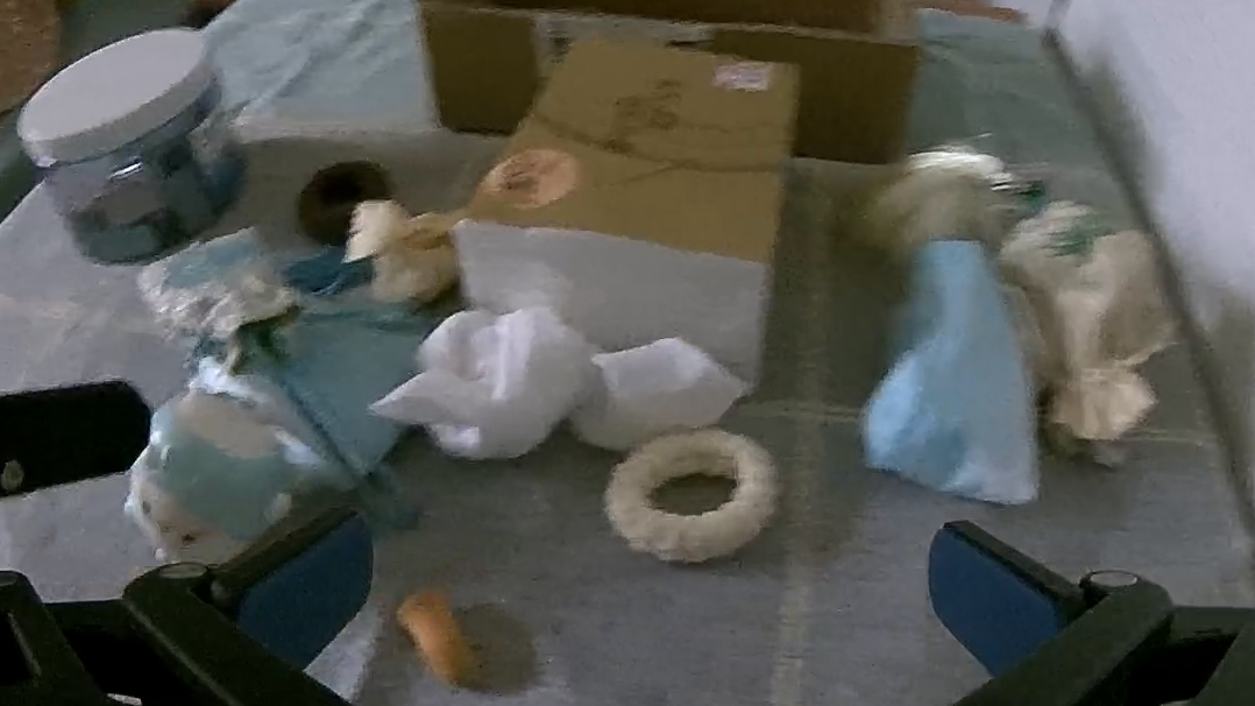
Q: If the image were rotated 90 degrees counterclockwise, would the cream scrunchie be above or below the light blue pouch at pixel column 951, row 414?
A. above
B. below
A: B
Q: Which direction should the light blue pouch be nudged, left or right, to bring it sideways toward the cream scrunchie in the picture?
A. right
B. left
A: B
